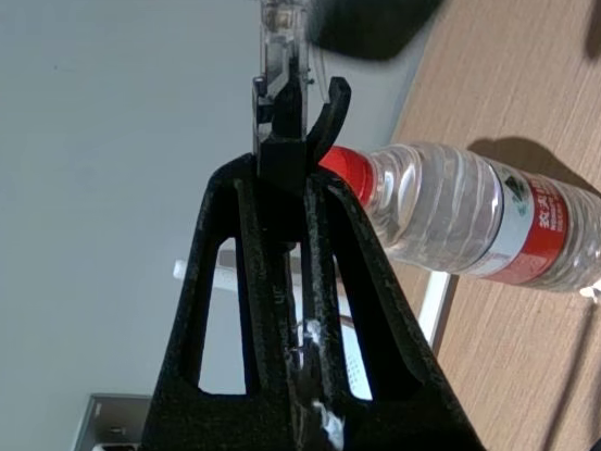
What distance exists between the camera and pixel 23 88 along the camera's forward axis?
41.3cm

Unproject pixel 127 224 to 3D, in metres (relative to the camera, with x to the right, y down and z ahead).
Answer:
(-0.123, -0.001, 0.489)

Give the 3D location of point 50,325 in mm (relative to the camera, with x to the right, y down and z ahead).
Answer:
(-175, 70, 478)

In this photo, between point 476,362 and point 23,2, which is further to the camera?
point 476,362

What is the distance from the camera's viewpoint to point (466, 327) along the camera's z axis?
56.2 centimetres

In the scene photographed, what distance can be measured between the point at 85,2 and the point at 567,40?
35.0 centimetres

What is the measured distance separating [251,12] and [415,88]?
21.3 centimetres

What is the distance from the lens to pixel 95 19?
16.77 inches

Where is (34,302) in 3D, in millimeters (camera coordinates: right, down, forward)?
(-182, 53, 466)

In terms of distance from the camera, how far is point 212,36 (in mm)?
479

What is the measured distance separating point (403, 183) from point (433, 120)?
0.30 meters

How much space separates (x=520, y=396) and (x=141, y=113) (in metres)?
0.33

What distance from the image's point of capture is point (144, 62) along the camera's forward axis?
45.4 centimetres

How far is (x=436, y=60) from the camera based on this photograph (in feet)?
2.13

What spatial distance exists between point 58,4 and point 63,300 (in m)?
0.20

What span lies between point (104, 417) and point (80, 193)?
0.604 ft

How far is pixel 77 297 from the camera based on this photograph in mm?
484

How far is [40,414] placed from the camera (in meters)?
0.50

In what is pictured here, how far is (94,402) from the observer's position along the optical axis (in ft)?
1.71
